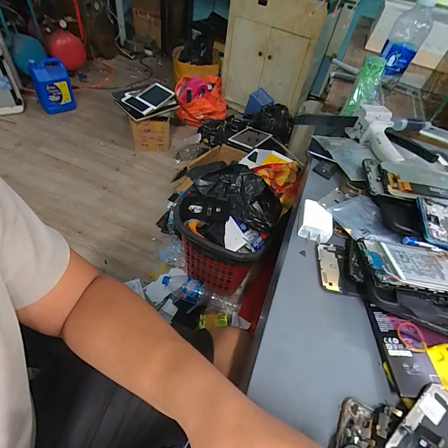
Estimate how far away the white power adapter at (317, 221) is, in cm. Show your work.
Endpoints: (315, 201), (315, 241)
True span ≈ 5.5 cm
Apparent span = 241 − 201 = 40 px
Focal length ≈ 270 px
Depth = focal length × true span / apparent span = 270 × 5.5 / 40 = 37.1 cm
